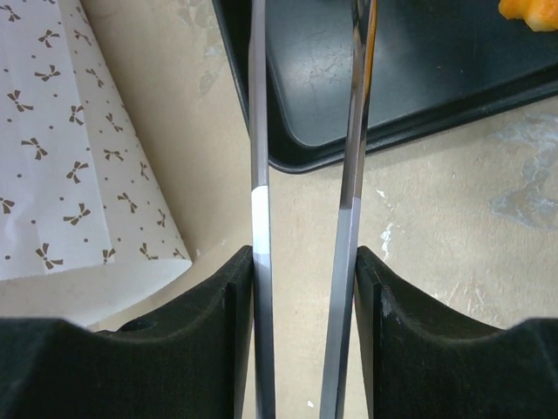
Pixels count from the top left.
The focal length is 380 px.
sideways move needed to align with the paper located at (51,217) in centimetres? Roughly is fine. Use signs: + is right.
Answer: -17
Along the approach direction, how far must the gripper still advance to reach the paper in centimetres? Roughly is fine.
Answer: 8
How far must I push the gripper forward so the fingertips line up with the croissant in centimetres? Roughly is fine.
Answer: 8
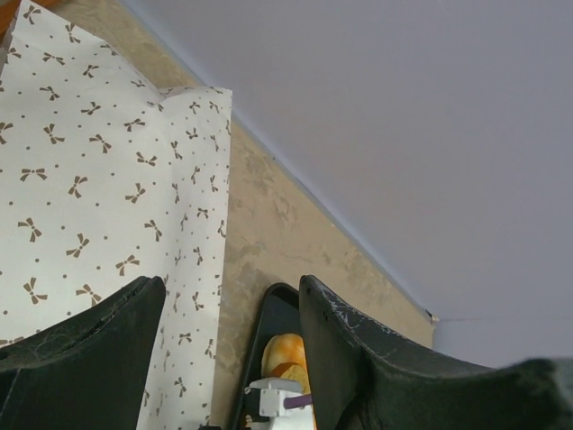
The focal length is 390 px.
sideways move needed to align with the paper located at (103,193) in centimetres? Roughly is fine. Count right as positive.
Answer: -11
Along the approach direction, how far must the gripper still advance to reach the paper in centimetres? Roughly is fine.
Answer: 14
